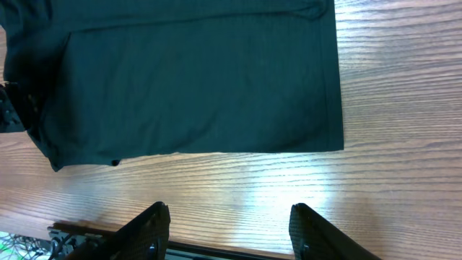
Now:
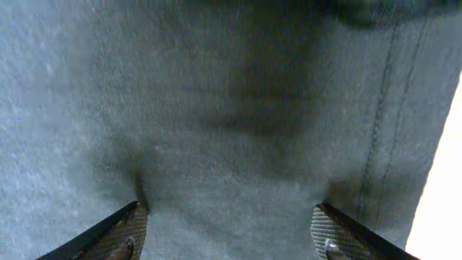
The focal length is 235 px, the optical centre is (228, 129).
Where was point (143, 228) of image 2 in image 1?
on the gripper
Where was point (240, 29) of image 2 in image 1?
[266, 22]
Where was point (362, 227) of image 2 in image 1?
on the gripper
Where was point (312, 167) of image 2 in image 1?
[292, 56]
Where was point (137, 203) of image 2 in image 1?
on the gripper
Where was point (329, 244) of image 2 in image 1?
on the gripper
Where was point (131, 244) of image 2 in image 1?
on the gripper
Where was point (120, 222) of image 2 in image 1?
on the gripper
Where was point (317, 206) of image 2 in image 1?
on the gripper
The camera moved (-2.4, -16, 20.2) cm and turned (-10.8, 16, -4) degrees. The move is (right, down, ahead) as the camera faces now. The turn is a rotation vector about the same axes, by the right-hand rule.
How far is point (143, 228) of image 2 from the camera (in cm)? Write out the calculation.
In image 1: it moves with the camera, so can't triangulate
Depth ≈ 9.4 cm
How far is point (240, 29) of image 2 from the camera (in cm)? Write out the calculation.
In image 1: (266, 22)
Lens distortion: small
Corrected for the turn = (266, 22) rotated by (10.8, -16, 4) degrees = (210, -35)
Shift in y = -35 − 29 = -64 px
Pixels from centre = -35 − 129 = -164 px
Depth = (focal length × move down − pixels from centre × move ahead) / shift = (235 × (-16) − (-164) × 20.2) / (-64) = (-3760 − (-3312.8)) / (-64) = -447.2 / (-64) = 7.0 cm
